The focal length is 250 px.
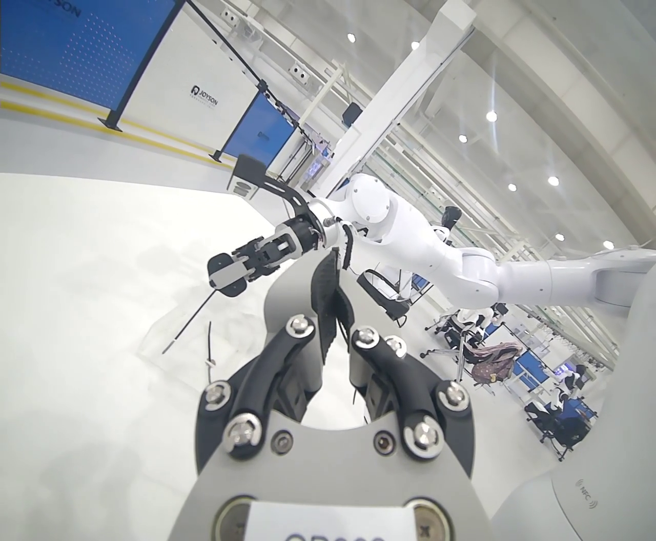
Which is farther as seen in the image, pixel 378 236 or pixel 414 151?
pixel 414 151

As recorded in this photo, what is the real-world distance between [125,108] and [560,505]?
3030 millimetres

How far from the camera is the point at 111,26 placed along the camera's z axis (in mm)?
1330

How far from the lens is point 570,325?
416.6 centimetres

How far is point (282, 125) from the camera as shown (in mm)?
3567

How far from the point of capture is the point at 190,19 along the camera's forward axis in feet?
5.517

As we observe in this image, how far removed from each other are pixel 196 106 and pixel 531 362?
20.452 feet

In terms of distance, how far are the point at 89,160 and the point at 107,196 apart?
1.636m

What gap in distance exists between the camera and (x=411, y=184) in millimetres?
5434

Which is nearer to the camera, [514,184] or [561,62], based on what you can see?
[561,62]

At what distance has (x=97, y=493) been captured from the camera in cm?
14.2

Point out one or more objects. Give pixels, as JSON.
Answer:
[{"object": "tie", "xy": [181, 332]}]

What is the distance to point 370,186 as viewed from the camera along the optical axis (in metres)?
0.362

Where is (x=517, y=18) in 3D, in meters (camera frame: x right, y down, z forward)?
(2.981, -4.081, 3.453)

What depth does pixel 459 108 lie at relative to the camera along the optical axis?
4.622 metres

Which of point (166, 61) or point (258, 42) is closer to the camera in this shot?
point (166, 61)

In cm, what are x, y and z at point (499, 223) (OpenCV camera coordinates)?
(341.1, -96.3, 495.1)

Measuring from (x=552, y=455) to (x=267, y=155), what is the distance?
20.090 ft
